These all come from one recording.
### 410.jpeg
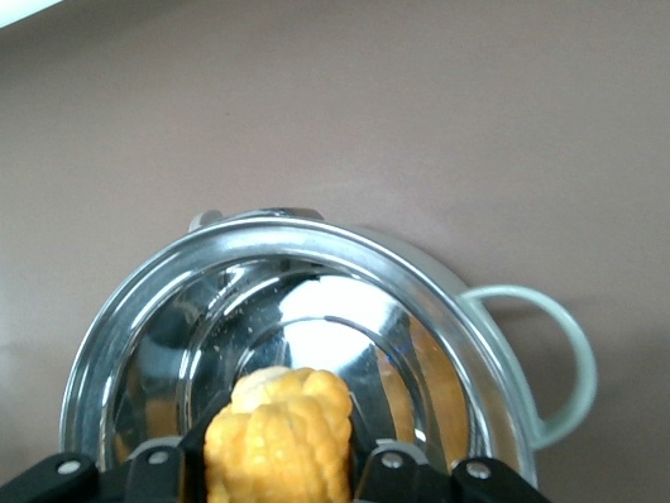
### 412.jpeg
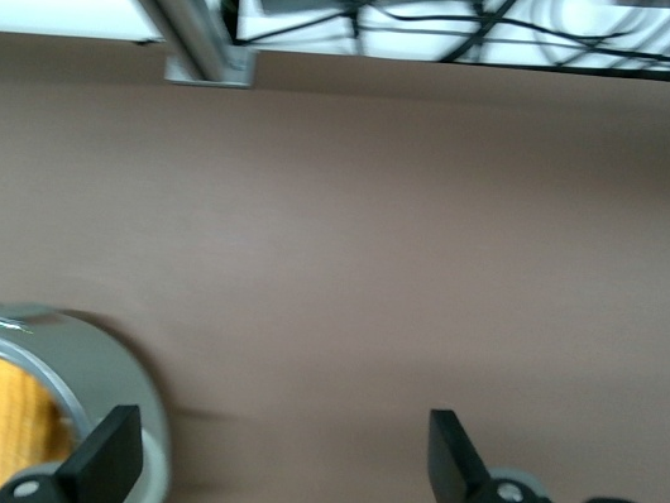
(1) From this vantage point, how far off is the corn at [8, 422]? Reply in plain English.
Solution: The depth is 0.327 metres.
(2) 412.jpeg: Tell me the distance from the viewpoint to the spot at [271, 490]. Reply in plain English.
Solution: 0.445 metres.
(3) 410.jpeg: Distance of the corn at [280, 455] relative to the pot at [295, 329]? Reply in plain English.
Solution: Around 0.202 metres.
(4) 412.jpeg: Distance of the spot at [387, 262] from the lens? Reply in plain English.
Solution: 0.463 metres, roughly.
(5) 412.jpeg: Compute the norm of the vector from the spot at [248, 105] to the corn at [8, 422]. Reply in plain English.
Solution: About 0.332 metres apart.
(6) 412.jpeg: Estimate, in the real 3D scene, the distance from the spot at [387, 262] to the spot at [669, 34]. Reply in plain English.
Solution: About 0.355 metres apart.
